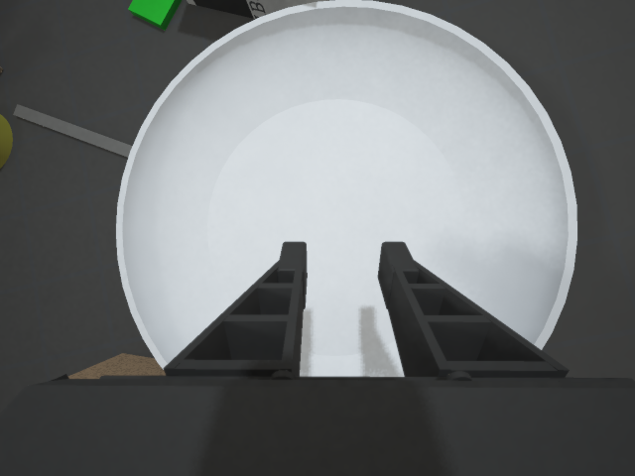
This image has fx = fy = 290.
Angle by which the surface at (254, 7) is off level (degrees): 90
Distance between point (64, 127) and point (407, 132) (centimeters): 26
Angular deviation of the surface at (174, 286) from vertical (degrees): 60
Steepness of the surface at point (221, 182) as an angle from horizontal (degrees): 1
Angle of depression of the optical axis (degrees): 82
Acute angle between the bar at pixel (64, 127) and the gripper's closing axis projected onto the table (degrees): 21
